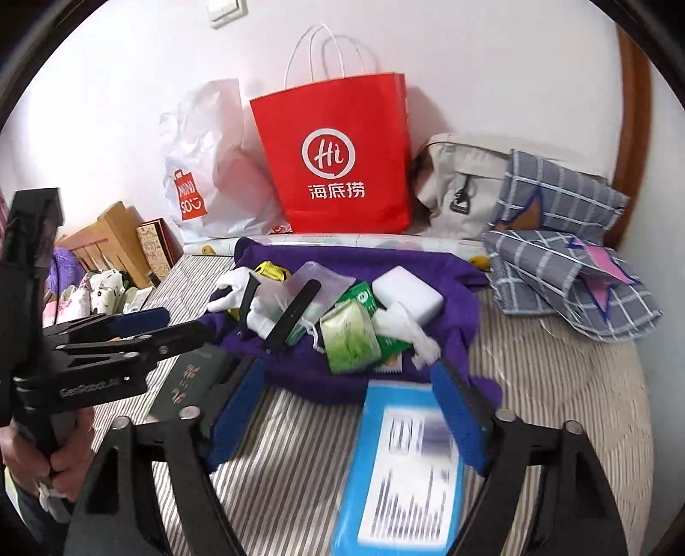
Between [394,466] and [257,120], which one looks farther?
[257,120]

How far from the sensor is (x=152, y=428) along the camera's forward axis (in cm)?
6.1

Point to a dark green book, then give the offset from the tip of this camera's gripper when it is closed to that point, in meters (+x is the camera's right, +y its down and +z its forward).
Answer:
(189,385), offset (-0.168, 0.063, 0.098)

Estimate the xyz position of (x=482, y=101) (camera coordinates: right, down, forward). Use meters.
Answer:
(0.237, -0.334, 0.330)

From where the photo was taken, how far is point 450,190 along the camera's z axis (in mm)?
376

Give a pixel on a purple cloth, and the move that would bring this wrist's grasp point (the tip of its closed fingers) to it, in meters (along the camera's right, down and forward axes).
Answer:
(300, 377), offset (-0.049, 0.050, 0.125)

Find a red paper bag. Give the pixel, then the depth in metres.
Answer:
(343,158), 0.365 metres

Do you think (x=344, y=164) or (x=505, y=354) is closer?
(x=505, y=354)

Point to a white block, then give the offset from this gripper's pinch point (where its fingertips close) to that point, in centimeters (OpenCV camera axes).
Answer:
[407, 295], offset (7.0, -3.1, 18.3)

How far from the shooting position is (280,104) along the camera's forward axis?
1.039ft

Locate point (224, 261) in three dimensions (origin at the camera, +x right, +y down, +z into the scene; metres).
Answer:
(-0.246, -0.059, 0.485)

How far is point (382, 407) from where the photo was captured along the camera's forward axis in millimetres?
199

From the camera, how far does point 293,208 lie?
0.46 m

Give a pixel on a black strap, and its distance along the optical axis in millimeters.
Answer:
(291, 317), 325 millimeters

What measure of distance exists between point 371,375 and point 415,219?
1.009 ft

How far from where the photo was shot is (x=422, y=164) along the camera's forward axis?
0.40 meters

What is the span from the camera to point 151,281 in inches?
26.01

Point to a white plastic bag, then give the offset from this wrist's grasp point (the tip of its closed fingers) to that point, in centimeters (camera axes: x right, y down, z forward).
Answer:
(206, 171), offset (-24.4, -24.0, 24.1)

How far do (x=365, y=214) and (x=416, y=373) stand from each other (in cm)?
27.8

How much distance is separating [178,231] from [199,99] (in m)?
0.55

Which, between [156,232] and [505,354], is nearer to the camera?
[505,354]

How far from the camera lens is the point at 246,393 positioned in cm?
9.2

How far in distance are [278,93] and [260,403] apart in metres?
0.43
